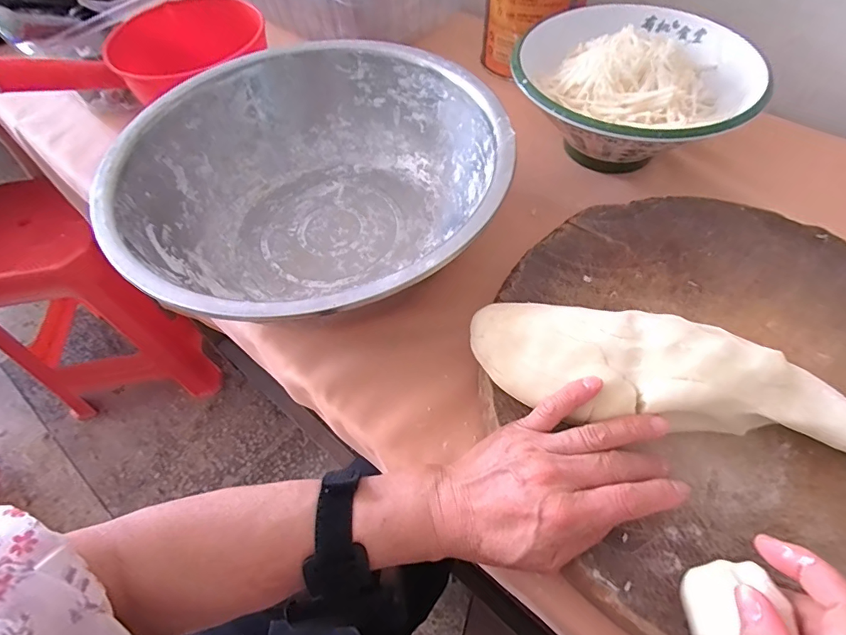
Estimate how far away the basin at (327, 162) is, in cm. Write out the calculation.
Opposite edges: (89, 214), (515, 146)
Real size: about 40.5 cm
Size in pixels = sqrt((515 - 89)^2 + (214 - 146)^2) = 431 px
Focal length: about 450 px
Distance = focal length * real size / size in pixels = 450 * 40.5 / 431 = 42.3 cm
